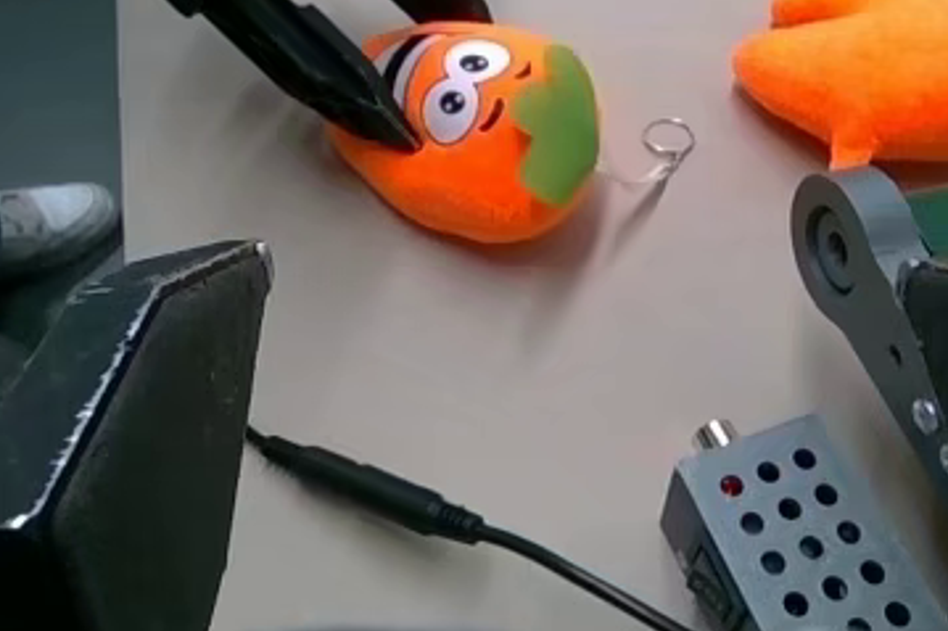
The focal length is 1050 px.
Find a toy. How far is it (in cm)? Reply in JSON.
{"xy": [497, 99], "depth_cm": 28.8}
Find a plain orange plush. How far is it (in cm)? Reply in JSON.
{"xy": [896, 54], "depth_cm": 31.3}
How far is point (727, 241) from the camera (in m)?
0.312
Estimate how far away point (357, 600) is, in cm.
24.1
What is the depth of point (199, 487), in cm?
8.1
